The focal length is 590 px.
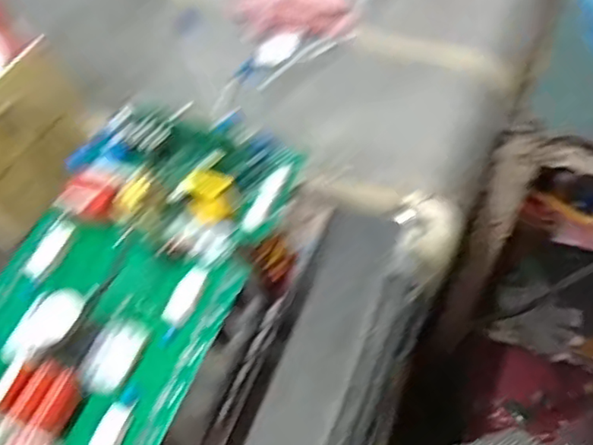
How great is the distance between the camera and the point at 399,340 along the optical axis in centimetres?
40.6

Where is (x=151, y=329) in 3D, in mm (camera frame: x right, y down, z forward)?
(-73, 56, 312)

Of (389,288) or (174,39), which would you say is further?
(174,39)

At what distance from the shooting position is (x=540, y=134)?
0.49m

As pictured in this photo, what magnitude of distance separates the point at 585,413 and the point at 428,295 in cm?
89.9

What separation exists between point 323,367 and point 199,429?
0.284ft

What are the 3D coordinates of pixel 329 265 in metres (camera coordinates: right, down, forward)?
(0.025, 0.032, 0.428)

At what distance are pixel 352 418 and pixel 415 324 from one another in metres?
0.09

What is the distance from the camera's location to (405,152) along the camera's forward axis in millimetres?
472

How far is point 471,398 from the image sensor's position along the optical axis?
3.082 ft

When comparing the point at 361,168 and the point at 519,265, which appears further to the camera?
the point at 519,265

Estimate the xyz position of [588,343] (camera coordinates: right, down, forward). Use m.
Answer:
(0.417, 0.172, 0.786)

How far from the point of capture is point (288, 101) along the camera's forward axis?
1.728 ft

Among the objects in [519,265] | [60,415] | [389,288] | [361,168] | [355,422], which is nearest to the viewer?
[60,415]

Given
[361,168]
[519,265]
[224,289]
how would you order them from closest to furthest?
[224,289] < [361,168] < [519,265]

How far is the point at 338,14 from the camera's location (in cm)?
58.2

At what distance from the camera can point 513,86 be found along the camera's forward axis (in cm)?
53.7

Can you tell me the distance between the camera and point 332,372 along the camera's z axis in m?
0.39

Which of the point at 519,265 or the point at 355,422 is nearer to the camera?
the point at 355,422

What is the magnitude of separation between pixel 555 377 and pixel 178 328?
105.4cm

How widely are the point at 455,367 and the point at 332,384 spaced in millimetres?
619

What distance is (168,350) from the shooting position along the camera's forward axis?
309mm

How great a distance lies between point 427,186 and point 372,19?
20.8 centimetres
